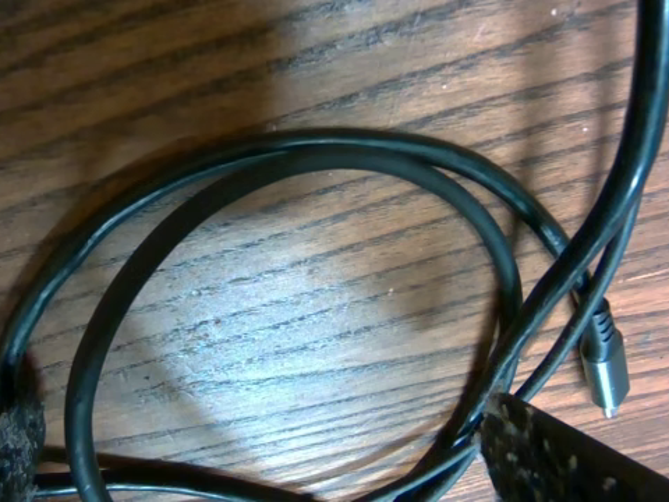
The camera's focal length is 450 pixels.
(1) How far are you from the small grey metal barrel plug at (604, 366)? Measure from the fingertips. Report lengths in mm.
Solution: 90 millimetres
